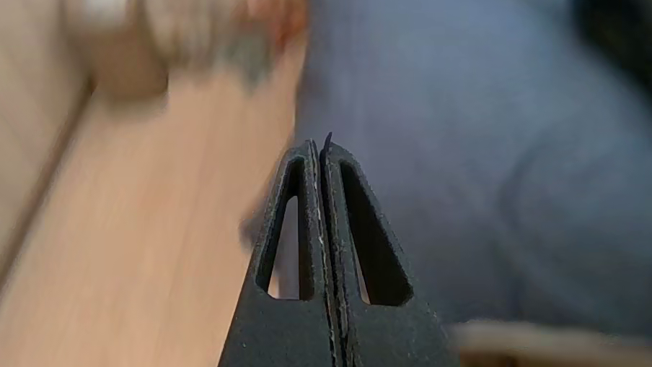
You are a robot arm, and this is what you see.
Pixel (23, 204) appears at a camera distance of ninety-seven centimetres.
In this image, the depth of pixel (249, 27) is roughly one hundred twenty-seven centimetres.
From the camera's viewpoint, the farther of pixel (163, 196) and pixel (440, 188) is pixel (163, 196).
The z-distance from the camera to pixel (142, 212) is ninety-nine centimetres.
